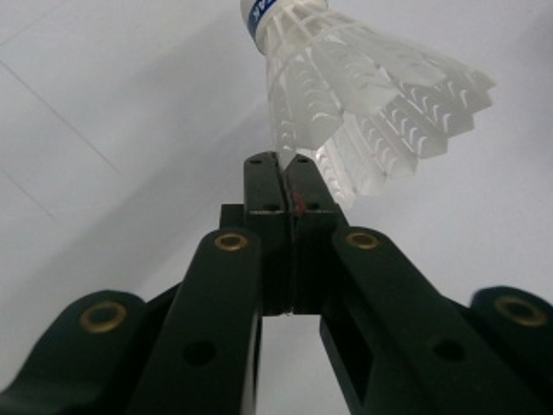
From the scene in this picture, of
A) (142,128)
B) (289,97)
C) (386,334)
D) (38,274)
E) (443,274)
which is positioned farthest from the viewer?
(443,274)

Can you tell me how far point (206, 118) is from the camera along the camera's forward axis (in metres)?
0.17

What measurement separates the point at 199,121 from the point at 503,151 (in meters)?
0.16

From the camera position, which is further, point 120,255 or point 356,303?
point 120,255

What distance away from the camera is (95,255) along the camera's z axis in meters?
0.14

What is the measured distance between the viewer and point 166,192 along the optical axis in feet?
0.51

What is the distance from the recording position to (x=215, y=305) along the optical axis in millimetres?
62

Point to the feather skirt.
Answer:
(339, 130)

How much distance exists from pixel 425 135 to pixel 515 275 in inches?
4.93

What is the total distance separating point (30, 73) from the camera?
0.487ft

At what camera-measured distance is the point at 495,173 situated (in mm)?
204

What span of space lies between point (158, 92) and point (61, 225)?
6.9 centimetres

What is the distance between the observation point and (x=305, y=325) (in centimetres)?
16.1

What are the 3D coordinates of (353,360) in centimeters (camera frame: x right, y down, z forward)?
(1.5, 3.0, 7.5)

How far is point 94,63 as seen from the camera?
6.15 inches

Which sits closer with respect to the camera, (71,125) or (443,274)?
(71,125)

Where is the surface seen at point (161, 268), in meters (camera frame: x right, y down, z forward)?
(-0.046, 0.025, 0.149)

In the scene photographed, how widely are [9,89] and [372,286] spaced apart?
15.9cm
